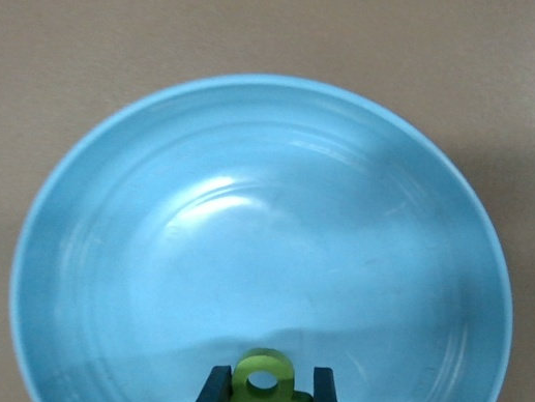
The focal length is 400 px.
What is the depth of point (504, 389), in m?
0.187
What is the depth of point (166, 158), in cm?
16.2
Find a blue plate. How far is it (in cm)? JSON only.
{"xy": [236, 214], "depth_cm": 17.0}
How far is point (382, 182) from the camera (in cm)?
16.2
